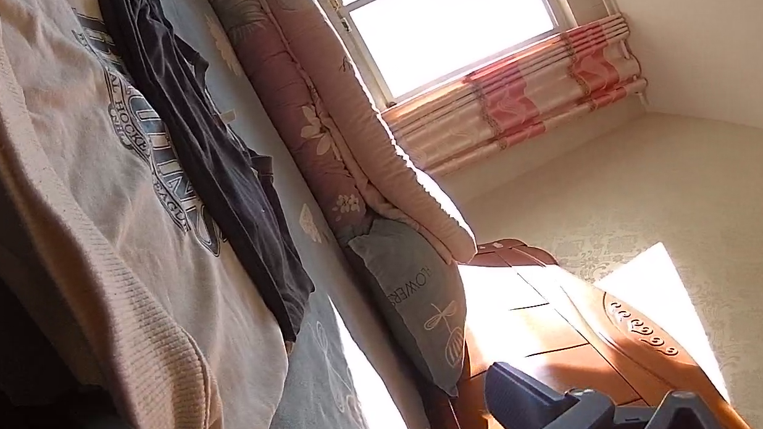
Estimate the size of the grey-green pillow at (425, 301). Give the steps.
Real size ≈ 40.7 cm
Edges: (383, 218), (461, 371)
Size in pixels = √((461 − 383)² + (371 − 218)²) = 172 px
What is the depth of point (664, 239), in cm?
137.8
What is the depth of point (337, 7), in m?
2.391
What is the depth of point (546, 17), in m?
2.445
